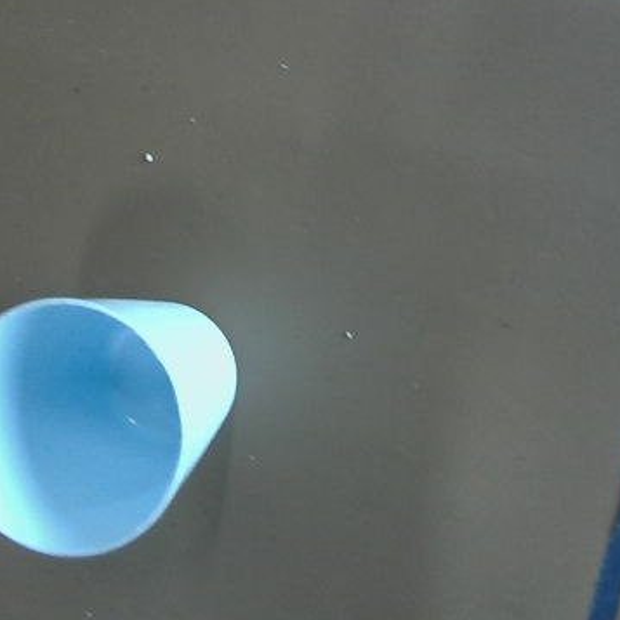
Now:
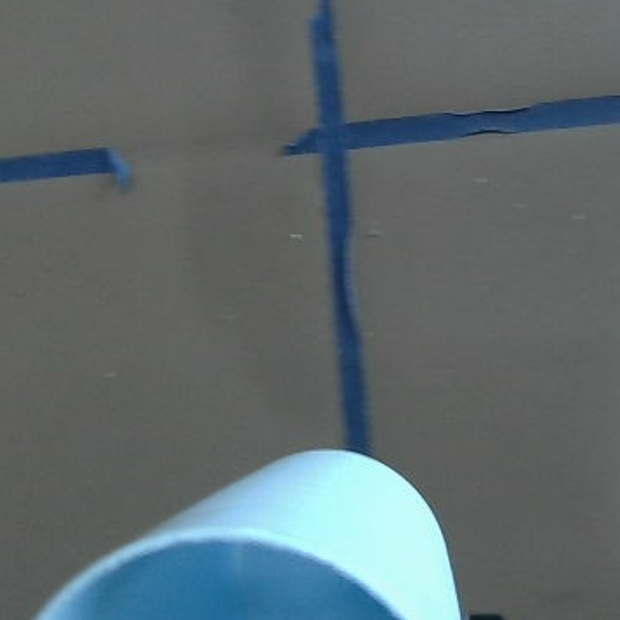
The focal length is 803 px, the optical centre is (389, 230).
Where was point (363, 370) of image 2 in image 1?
out of view
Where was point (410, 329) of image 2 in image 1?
out of view
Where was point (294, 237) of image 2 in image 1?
out of view
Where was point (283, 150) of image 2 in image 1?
out of view
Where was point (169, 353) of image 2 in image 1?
out of view
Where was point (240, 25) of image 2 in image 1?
out of view
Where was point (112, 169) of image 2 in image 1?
out of view
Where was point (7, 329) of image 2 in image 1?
out of view
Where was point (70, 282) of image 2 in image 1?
out of view
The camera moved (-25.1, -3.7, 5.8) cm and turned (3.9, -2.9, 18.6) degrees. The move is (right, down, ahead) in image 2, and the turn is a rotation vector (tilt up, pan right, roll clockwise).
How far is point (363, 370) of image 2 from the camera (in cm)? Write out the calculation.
In image 1: out of view, so can't triangulate
Depth ~ 29.2 cm
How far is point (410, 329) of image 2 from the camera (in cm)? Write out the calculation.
In image 1: out of view, so can't triangulate
Depth ~ 28.9 cm
